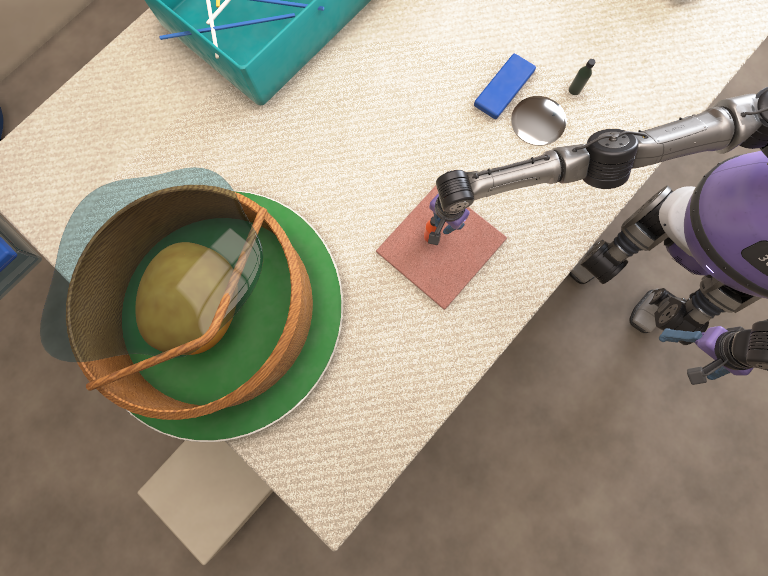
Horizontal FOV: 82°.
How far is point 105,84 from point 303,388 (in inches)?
47.67

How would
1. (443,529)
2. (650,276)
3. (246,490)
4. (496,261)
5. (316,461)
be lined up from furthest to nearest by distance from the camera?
(650,276) > (443,529) > (246,490) > (496,261) > (316,461)

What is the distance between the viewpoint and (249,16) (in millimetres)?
1485

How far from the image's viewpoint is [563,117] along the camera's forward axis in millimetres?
1373

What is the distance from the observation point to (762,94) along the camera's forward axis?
86.9 cm

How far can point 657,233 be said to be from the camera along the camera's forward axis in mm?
1502

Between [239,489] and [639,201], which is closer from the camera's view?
[239,489]

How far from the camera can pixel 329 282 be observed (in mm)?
1281

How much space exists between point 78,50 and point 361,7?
1.81 meters

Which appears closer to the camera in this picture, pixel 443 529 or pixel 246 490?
pixel 246 490

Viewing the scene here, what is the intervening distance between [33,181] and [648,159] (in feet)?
5.68

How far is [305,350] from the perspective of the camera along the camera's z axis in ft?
4.08

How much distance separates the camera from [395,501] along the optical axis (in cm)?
184.7

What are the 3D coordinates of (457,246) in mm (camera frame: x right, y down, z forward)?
(217, -123, 1301)

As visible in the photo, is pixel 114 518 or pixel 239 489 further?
pixel 114 518

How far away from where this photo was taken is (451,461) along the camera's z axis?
73.64 inches

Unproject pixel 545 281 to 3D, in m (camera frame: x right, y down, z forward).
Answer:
(0.470, -0.019, 1.282)

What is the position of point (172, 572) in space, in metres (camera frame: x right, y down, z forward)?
(-0.876, 1.178, 1.823)

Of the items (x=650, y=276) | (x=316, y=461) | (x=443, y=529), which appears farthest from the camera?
(x=650, y=276)

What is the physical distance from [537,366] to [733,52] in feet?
4.25

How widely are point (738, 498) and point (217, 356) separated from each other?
2112 millimetres

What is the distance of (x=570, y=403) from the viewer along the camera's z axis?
6.234 ft

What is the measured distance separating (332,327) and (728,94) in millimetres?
2309
